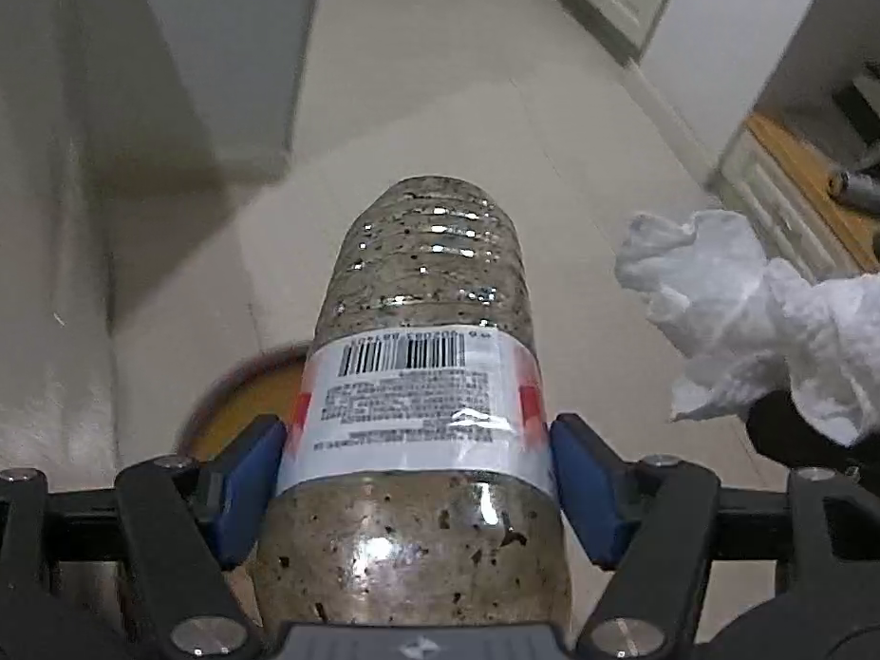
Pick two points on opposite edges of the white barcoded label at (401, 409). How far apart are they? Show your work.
Real size ≈ 4.8 cm
Edge pixels: (295, 408), (543, 411)
Size in the image = √((543 − 295)² + (411 − 408)²) = 248 px
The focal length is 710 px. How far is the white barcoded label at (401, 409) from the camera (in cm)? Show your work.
Depth = focal length × real size / size in the image = 710 × 4.8 / 248 = 13.7 cm
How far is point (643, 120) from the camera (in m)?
1.899
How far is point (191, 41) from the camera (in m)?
1.088
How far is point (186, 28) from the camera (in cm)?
106.7
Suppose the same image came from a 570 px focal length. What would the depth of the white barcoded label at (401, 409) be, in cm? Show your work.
Depth = focal length × real size / size in the image = 570 × 4.8 / 248 = 11.0 cm
